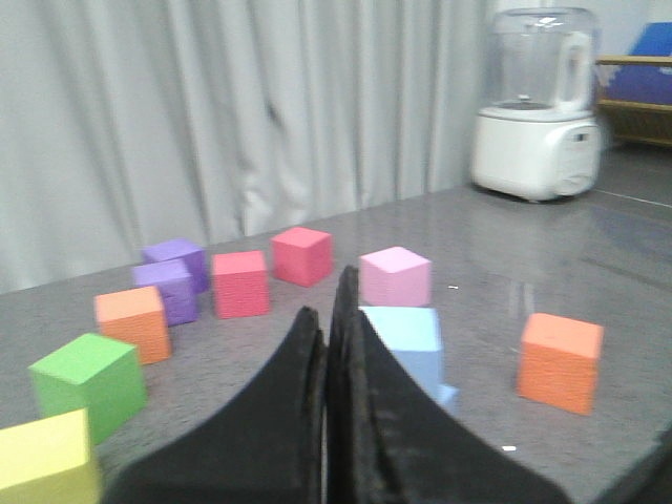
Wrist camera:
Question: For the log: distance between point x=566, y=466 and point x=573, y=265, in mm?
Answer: Close to 413 millimetres.

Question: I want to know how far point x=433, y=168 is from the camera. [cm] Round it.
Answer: Maybe 112 centimetres.

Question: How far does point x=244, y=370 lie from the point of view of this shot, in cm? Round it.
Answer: Depth: 53 centimetres.

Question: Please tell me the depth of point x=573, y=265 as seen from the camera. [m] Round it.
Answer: Roughly 0.76 metres.

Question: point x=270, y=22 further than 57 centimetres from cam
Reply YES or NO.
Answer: YES.

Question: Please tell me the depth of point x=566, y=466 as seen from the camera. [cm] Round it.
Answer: I'd estimate 41 centimetres.

